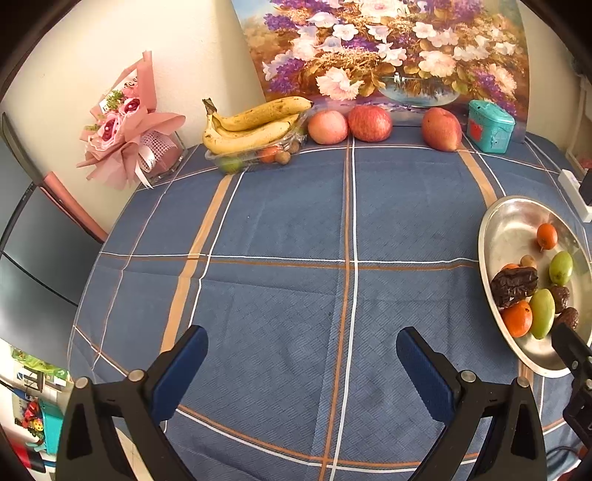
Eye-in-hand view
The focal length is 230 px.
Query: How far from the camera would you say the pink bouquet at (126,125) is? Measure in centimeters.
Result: 30.0 cm
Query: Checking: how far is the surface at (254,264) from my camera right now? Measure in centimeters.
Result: 28.0 cm
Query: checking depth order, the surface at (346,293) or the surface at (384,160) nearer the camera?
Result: the surface at (346,293)
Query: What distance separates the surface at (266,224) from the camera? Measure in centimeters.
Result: 31.0 cm
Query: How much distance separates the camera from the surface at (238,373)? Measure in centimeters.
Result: 21.4 cm
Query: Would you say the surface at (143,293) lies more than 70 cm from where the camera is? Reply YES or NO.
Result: NO
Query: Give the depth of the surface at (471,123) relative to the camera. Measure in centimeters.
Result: 27.6 cm
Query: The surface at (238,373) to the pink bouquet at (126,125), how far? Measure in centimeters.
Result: 49.6 cm
